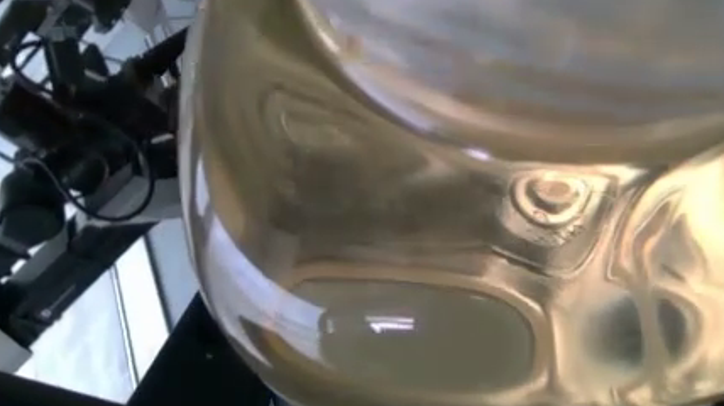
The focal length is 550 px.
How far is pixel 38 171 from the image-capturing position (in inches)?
23.80

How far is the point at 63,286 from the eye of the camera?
2.241 feet

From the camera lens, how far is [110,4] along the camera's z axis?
1716 mm

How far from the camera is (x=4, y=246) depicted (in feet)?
2.093

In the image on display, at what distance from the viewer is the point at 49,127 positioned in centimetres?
57.7

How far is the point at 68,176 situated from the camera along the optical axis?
1.965 feet

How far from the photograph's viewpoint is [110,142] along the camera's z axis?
0.603 m

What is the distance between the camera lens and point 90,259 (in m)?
0.663
